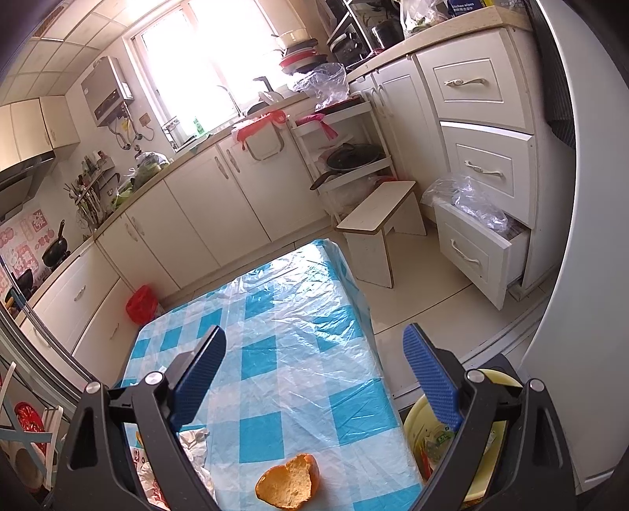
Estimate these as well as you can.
The open bottom drawer near (480,252) from the low white stool near (377,220), distance?
Answer: 348 mm or so.
The yellow bin near (436,432) from the point at (397,243), distance?
Answer: 820 mm or so.
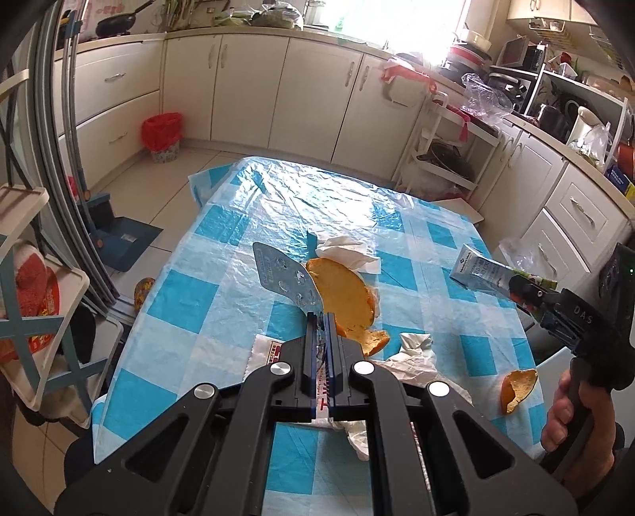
The red-lined bin near (162,135) from the large orange peel near (345,294), distance?
Answer: 1307 mm or so.
The flat silvery-blue foil wrapper near (282,274) from the point at (395,445), distance?
Answer: 111 mm or so.
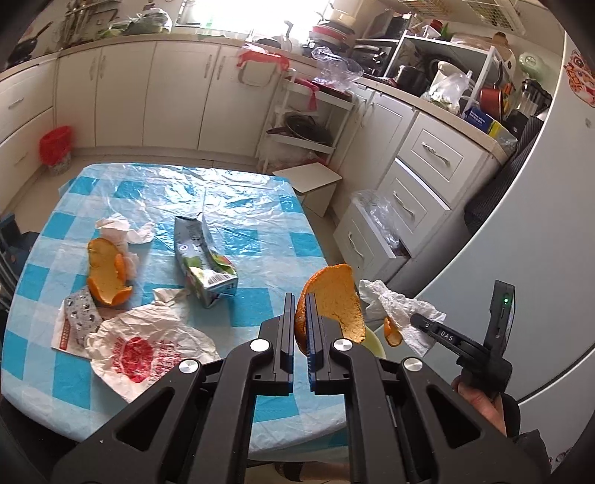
The tissue near (119,231) from the point at (267,107), distance?
Answer: 1171 mm or so.
The flattened carton near (205,261) from the blue-checked table near (260,238), distance?
Answer: 125 mm or so.
